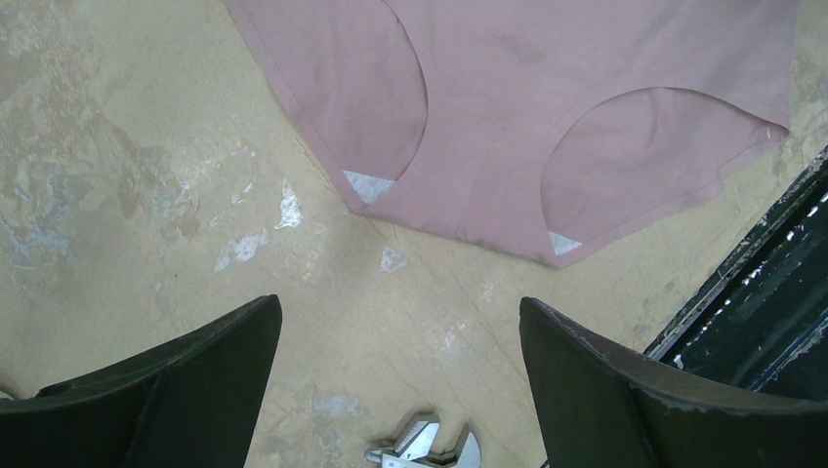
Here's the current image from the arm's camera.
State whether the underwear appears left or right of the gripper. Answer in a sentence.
The lateral correction needed for the underwear is to the right.

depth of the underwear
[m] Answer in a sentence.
The distance between the lens and the underwear is 0.257 m.

